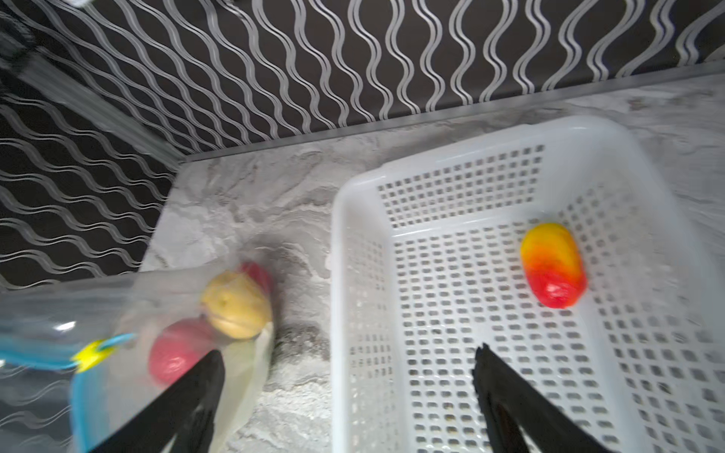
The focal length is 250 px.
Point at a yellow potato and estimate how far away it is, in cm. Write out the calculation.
Pixel: (235, 301)
Opposite edges: (210, 280), (260, 330)
Apparent size = sqrt((260 - 210)^2 + (330 - 280)^2) = 71 px
True size: about 8.2 cm
Distance = focal length * true size / apparent size = 250 * 8.2 / 71 = 28.9 cm
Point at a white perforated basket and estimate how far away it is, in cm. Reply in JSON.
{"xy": [434, 219], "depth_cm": 32.3}
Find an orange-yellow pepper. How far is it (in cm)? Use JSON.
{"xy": [552, 263], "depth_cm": 23.6}
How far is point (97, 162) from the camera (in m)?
0.545
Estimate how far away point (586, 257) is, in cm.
24.5
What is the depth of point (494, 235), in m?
0.304
